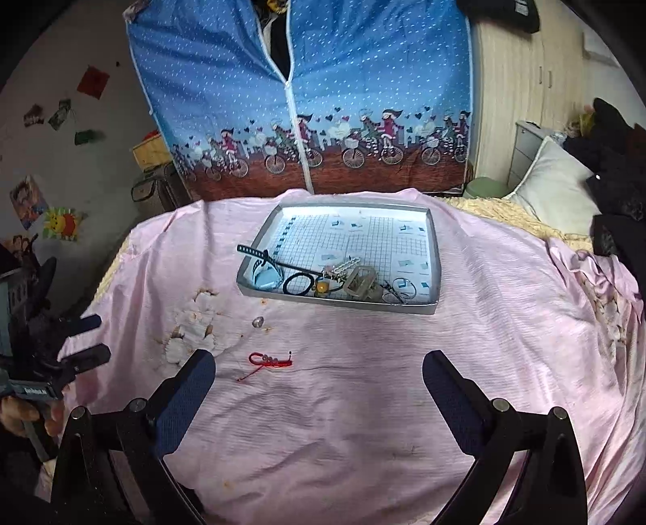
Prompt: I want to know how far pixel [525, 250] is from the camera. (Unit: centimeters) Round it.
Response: approx. 39 cm

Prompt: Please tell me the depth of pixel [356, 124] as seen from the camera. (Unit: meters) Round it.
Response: approx. 0.88 m

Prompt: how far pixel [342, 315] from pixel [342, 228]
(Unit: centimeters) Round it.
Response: approx. 21 cm

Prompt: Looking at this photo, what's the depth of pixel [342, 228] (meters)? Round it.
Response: approx. 0.53 m

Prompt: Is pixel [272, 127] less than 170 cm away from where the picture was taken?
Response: yes

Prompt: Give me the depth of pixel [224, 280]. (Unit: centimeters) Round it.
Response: approx. 49 cm

